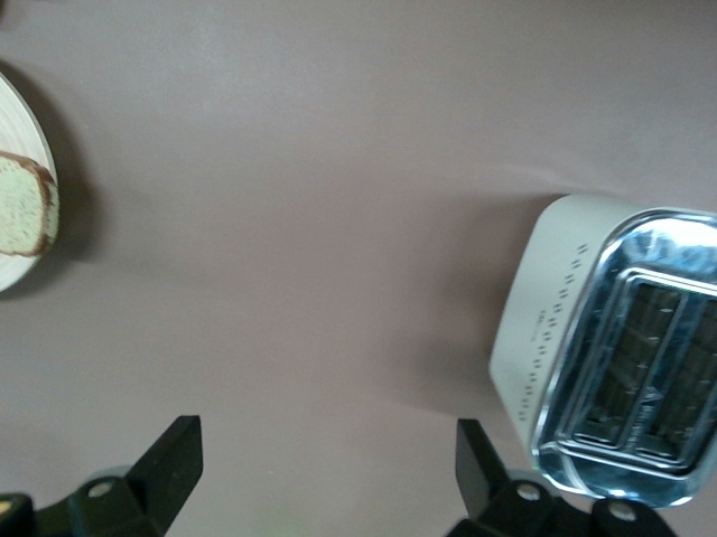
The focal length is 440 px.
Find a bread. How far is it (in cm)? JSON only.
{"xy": [28, 187], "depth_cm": 45.4}
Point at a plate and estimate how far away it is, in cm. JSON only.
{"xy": [20, 133], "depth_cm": 47.1}
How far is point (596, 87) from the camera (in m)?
0.450
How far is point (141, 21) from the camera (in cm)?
46.4
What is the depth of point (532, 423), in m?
0.367
